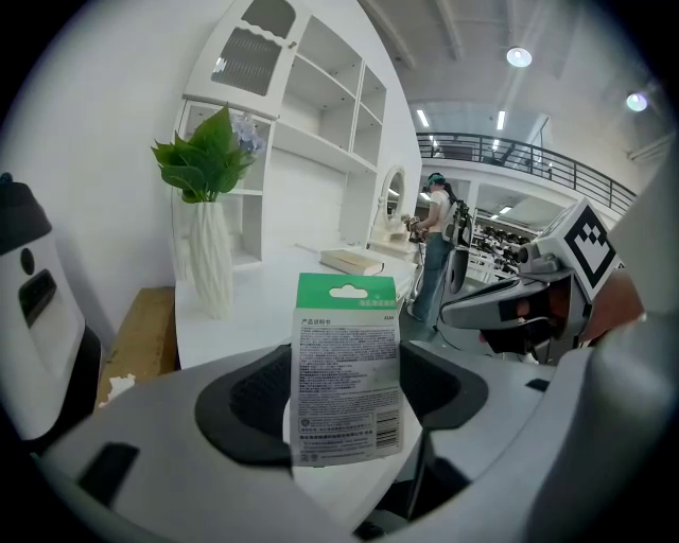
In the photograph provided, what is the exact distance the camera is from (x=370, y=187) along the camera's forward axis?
0.965 m

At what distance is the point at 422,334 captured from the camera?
1.427 meters

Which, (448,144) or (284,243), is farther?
(448,144)

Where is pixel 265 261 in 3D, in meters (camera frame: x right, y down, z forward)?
(-0.281, -0.031, 0.570)

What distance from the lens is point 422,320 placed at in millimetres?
1595

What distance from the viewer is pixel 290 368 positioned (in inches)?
3.03

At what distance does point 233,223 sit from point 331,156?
1.891ft

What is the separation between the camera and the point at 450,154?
3100 millimetres

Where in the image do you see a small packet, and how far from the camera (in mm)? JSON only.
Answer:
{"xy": [347, 371], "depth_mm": 80}

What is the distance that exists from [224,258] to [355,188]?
1000 mm

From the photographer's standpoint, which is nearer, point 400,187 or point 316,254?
point 316,254

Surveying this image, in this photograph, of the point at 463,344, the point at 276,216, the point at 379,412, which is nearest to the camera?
the point at 379,412

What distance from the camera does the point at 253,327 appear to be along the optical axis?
0.263 metres

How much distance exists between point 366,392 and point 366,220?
1051 mm

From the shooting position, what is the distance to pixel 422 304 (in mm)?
1530

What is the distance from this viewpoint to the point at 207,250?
0.215m

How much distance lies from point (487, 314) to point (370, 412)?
131 millimetres

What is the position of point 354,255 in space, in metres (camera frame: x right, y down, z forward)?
(0.061, -0.064, 0.685)
